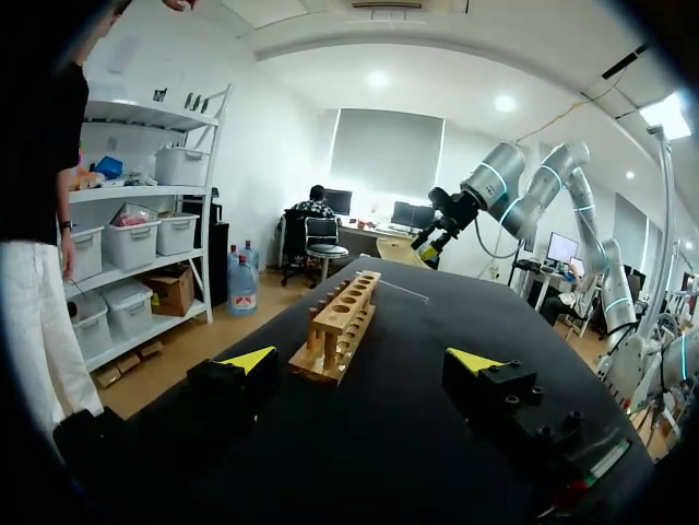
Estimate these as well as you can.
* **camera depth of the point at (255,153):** 207.5 centimeters
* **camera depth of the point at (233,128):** 166.4 centimeters
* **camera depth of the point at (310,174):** 321.9 centimeters
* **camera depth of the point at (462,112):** 212.7 centimeters
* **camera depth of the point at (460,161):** 257.1 centimeters
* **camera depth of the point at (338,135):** 293.7 centimeters
